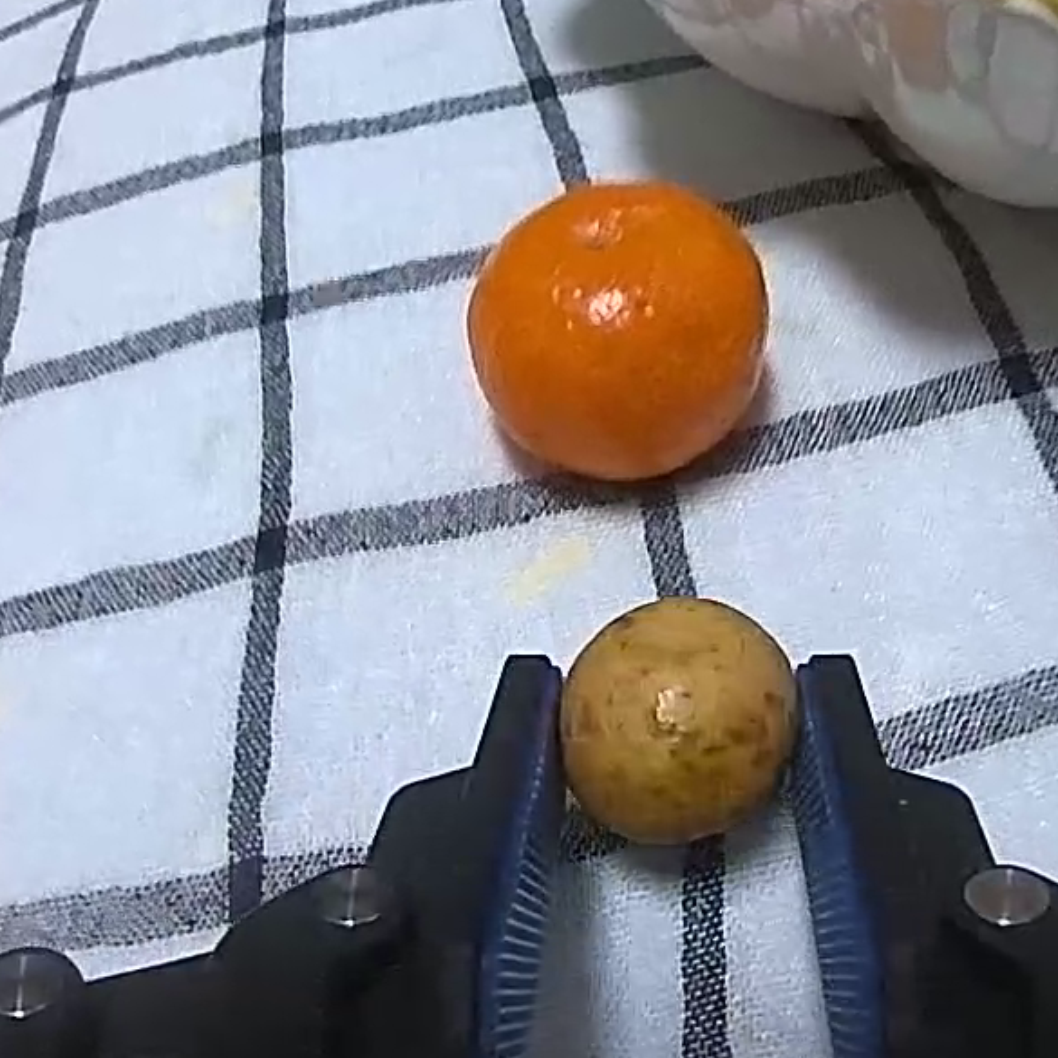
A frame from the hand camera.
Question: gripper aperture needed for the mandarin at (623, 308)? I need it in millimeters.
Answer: 42

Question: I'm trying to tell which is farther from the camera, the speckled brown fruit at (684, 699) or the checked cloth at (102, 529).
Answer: checked cloth

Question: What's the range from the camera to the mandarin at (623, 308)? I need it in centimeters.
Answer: 14.9

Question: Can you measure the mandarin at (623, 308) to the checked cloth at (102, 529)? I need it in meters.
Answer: 0.095

